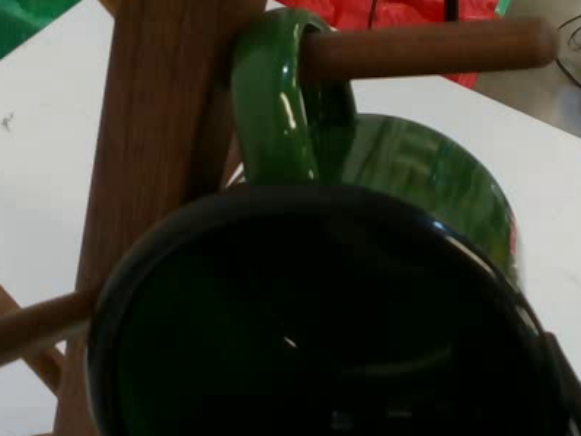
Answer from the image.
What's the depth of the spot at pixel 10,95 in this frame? Approximately 60.4 centimeters
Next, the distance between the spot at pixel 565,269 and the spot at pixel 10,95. Approximately 40.3 centimeters
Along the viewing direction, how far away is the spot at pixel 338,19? Approximately 98.8 centimeters
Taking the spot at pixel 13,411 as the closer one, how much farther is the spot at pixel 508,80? Approximately 167.9 centimeters
